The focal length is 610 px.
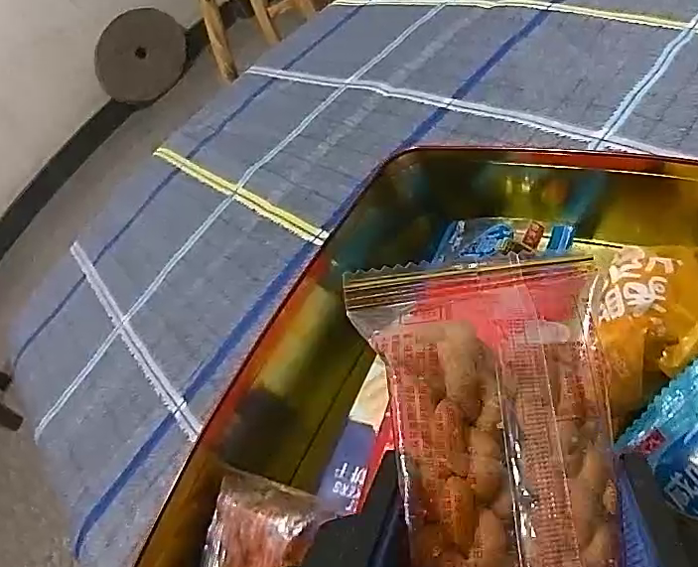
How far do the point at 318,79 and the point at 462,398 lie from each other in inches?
15.04

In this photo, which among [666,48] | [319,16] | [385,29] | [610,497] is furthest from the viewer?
[319,16]

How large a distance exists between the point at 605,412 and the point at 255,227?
272 millimetres

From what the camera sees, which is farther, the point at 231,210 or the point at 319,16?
the point at 319,16

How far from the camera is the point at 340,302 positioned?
0.231 m

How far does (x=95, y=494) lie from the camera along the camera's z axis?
28.7 cm

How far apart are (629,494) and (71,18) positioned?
10.547 feet

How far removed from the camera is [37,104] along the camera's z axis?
2.688 m

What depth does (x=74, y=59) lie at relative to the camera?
272.0cm

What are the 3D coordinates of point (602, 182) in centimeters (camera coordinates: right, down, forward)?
(8.5, -3.6, 19.4)

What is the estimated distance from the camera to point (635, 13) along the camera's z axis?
1.054 feet

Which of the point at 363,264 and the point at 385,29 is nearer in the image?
the point at 363,264

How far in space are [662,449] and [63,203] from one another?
301.2cm

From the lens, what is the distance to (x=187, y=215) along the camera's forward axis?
0.412 m

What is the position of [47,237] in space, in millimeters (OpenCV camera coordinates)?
(-1406, -214, 2562)

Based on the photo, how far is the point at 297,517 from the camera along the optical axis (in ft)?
0.562

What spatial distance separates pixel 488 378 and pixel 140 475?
0.218 metres

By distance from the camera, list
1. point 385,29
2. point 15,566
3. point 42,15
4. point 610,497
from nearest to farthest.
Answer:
point 610,497
point 385,29
point 15,566
point 42,15

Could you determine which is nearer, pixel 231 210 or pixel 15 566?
pixel 231 210

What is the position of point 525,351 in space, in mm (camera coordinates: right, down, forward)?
(37, 14, 123)

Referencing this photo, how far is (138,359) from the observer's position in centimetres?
33.5

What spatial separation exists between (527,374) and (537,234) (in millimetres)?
116

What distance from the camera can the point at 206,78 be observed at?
2741 mm
